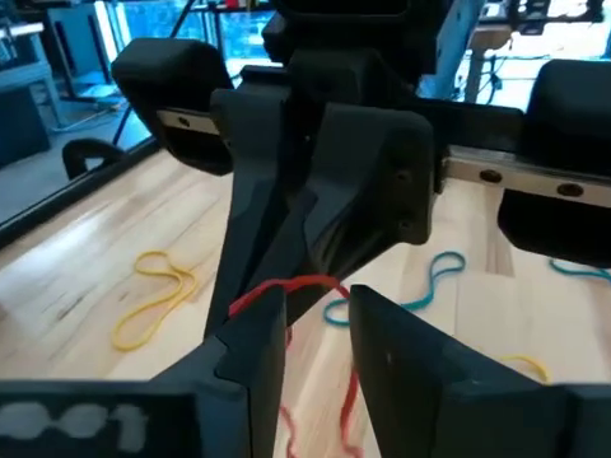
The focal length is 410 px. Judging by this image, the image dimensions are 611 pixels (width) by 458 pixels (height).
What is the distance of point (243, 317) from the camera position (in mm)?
84

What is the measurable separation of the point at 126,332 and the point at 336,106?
26.9 centimetres

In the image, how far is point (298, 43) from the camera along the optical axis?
0.139 meters

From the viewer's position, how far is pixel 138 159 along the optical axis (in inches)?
23.35

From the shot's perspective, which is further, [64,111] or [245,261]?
[64,111]

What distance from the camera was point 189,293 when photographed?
346mm

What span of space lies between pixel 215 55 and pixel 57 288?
11.77 inches

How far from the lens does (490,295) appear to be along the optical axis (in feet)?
1.091

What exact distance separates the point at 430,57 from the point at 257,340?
0.103 metres

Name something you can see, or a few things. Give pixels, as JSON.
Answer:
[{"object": "band", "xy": [312, 280]}]

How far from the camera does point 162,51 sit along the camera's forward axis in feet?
0.501

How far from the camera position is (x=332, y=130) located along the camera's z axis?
115 mm

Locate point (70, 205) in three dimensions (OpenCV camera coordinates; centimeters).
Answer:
(-28.9, -2.9, 48.9)

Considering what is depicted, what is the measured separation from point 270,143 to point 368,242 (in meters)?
0.047

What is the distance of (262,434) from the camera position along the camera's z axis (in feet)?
0.237

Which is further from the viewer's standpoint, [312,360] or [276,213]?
[312,360]

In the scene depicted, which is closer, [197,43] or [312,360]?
[197,43]

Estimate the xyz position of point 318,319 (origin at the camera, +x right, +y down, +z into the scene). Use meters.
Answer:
(0.010, 0.069, 0.315)
